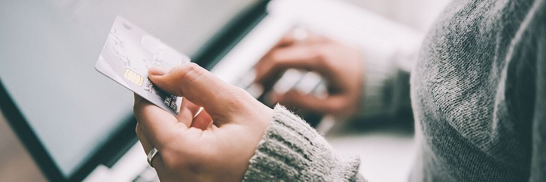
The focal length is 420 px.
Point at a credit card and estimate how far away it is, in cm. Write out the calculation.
Position in the image: (137, 61)
Endpoints: (110, 30), (179, 110)
Apparent size = √((179 − 110)² + (110 − 30)²) = 106 px
Physical size ≈ 9.6 cm
Depth = focal length × physical size / apparent size = 420 × 9.6 / 106 = 38.0 cm
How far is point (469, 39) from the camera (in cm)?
36.3
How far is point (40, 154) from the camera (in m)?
0.398
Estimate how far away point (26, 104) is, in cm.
37.0
